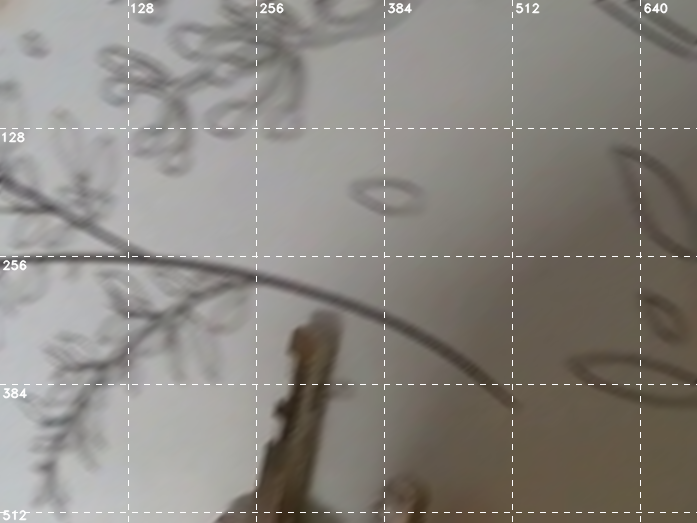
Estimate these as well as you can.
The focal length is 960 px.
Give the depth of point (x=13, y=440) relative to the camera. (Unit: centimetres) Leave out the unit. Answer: 11.8
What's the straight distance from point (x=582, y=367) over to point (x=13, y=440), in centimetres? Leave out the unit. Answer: 7.3
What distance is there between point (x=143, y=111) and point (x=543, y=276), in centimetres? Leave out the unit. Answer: 4.6
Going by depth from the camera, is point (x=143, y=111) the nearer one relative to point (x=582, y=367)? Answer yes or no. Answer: No
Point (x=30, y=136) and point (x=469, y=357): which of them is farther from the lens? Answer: point (x=30, y=136)
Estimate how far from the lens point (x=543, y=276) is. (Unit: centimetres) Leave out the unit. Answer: 8.2
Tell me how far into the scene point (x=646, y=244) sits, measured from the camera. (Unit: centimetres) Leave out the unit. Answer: 7.8
